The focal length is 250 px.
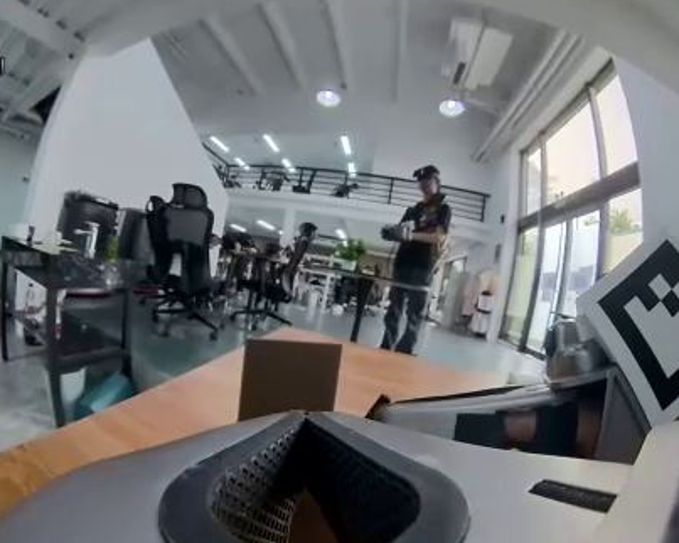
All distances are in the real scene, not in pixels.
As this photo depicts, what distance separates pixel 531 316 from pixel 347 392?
17.228 ft

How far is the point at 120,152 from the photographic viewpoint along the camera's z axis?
2235 millimetres

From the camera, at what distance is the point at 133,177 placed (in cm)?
253.9

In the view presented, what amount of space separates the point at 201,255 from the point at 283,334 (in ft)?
3.910

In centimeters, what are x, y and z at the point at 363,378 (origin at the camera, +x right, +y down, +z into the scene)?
(6.0, 25.1, 57.2)

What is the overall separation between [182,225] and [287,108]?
6346 millimetres

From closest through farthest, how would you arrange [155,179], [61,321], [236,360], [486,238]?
1. [236,360]
2. [61,321]
3. [155,179]
4. [486,238]

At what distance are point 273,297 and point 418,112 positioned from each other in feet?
21.594

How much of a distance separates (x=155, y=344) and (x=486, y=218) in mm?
7370

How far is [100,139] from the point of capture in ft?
6.184

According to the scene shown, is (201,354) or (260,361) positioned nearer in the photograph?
(260,361)

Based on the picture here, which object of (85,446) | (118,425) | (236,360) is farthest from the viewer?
(236,360)

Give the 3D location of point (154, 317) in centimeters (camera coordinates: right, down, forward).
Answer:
(-161.9, 39.7, 185.0)

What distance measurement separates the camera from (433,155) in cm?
649.1

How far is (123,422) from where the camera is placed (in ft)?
0.678

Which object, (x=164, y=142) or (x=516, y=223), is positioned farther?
(x=516, y=223)

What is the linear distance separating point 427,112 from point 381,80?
1515 millimetres

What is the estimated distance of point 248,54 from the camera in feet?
16.196

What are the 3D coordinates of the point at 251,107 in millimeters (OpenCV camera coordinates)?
(-2333, -4735, 6307)

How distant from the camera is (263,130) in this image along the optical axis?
6440 millimetres

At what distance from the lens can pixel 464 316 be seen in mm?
5767

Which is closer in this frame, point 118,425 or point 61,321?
point 118,425

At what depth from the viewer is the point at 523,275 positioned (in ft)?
16.260
